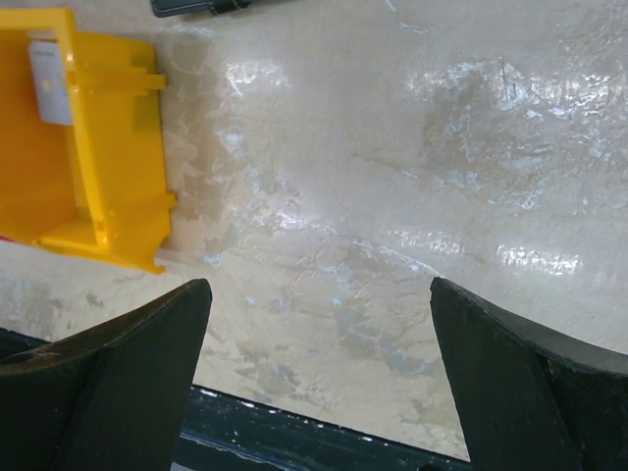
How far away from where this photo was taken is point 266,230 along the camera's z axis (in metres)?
0.297

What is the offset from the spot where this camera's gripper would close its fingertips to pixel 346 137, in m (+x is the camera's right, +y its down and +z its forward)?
(0.018, -0.086, 0.105)

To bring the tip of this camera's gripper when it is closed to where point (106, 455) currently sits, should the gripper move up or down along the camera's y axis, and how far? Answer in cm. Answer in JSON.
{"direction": "down", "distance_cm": 2.7}

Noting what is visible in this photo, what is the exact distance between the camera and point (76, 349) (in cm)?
7.9

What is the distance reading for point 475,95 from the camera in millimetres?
223

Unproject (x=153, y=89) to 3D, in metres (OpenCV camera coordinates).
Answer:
(-0.123, -0.111, 0.279)

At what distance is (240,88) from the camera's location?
0.267m

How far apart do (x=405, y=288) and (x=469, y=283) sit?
0.043 m

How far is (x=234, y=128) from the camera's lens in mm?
278

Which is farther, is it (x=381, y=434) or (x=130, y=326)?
(x=381, y=434)

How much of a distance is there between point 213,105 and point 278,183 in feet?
0.240

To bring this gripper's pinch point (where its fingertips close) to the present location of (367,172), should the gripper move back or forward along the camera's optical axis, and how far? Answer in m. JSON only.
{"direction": "forward", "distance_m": 0.108}

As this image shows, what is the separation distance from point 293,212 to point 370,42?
0.123 metres

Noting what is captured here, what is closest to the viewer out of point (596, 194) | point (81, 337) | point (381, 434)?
point (81, 337)

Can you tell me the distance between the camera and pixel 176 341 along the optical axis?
0.117 m

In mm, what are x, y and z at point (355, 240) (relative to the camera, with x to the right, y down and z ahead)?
(24, 0, 277)

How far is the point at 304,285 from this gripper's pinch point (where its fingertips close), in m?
0.154

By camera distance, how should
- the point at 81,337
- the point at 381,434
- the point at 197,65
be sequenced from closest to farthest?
the point at 81,337, the point at 197,65, the point at 381,434

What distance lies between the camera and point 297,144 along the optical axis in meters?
0.267

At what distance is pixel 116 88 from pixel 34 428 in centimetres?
23.4

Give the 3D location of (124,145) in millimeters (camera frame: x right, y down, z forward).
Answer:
(-132, -64, 257)

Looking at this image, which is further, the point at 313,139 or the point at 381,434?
the point at 381,434

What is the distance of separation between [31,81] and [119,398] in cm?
30.8

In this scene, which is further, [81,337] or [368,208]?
[368,208]

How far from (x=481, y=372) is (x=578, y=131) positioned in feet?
0.580

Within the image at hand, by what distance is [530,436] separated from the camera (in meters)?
0.079

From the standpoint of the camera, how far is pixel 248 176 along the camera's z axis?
28.7 centimetres
